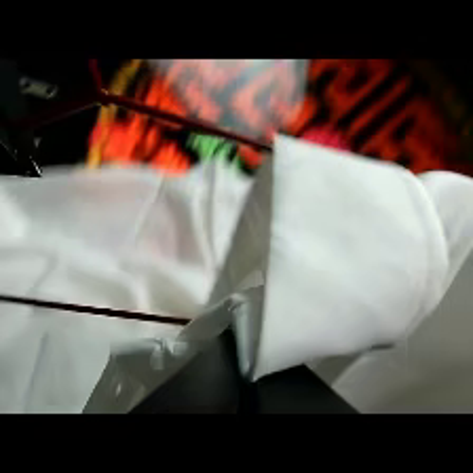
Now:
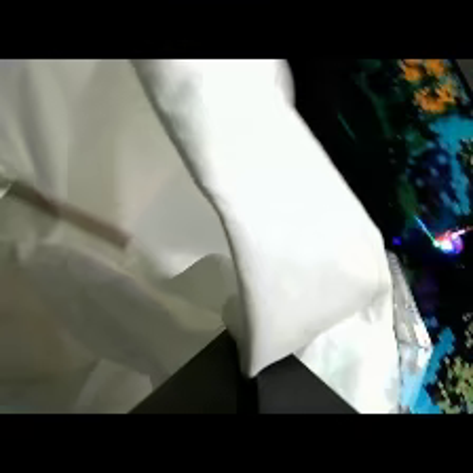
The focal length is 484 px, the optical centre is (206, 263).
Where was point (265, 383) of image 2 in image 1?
on the gripper
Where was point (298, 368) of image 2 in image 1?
on the gripper
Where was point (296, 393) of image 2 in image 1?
on the gripper
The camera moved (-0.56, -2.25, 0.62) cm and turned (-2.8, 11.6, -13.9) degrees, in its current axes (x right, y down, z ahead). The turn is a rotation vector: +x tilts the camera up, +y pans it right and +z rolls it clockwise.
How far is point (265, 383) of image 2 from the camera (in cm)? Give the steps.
Same point in image 1: it moves with the camera, so can't triangulate
Estimated depth ≈ 11.9 cm
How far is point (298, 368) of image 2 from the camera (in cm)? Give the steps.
Same point in image 1: it moves with the camera, so can't triangulate
Estimated depth ≈ 12.4 cm
